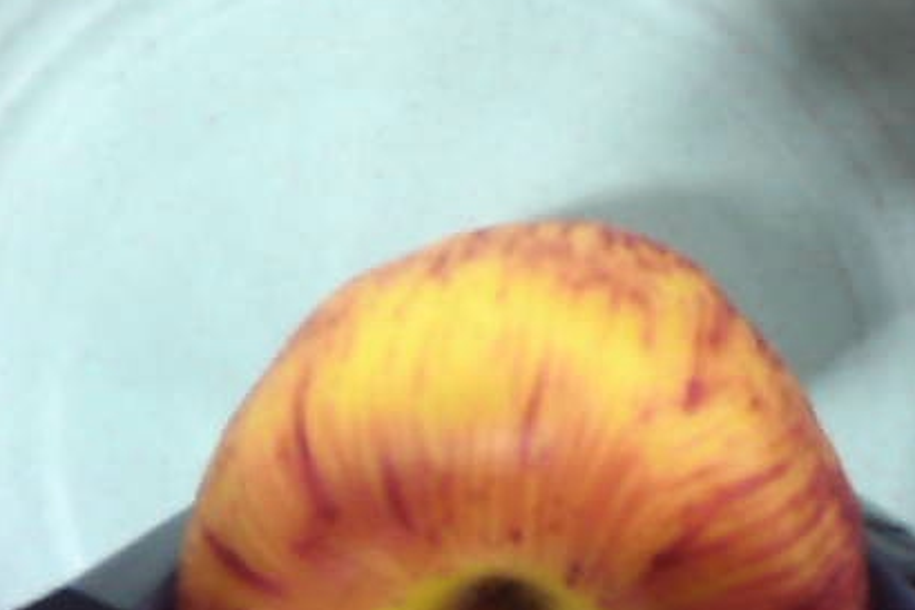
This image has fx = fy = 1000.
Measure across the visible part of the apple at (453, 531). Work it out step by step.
Actual span ≈ 6.1 cm
Edges: (186, 531), (860, 531)
Span in pixels = 860 - 186 = 674 px
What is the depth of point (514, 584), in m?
0.086
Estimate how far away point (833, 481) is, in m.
0.091
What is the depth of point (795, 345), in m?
0.148
